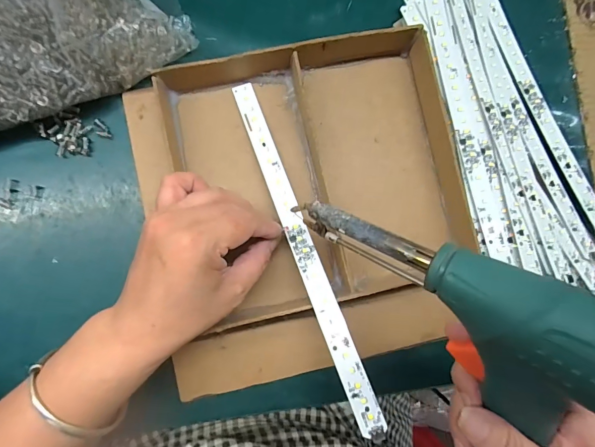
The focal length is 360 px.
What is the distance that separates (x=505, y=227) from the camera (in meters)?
0.285

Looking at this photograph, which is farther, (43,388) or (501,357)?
(43,388)

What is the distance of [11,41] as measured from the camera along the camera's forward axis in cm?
25.9

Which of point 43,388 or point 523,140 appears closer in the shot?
point 43,388

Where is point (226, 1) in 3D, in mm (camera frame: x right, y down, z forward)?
(-64, -202, 328)

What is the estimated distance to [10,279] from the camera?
289 mm

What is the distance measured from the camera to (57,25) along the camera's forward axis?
0.276 meters

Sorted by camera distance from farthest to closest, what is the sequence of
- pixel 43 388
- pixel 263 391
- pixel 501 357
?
1. pixel 263 391
2. pixel 43 388
3. pixel 501 357

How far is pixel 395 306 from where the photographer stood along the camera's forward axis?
29.7 cm

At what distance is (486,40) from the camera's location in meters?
0.323

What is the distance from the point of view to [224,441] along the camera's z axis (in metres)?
0.251

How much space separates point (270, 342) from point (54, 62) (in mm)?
270

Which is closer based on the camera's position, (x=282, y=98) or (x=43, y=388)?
(x=43, y=388)

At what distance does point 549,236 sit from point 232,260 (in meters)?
0.248

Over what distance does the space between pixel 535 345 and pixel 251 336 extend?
20.1 centimetres

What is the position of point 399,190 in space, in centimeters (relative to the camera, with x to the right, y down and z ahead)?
(8.9, -2.9, 31.2)

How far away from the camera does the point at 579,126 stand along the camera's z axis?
32.8 cm

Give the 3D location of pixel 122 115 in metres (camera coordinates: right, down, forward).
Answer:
(-0.149, -0.092, 0.306)

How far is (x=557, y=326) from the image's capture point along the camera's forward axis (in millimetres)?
141

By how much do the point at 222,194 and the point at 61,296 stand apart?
0.522 feet

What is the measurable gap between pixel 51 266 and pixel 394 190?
0.290 m

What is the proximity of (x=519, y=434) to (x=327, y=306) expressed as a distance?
128 mm

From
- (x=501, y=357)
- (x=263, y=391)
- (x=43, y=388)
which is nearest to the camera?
(x=501, y=357)
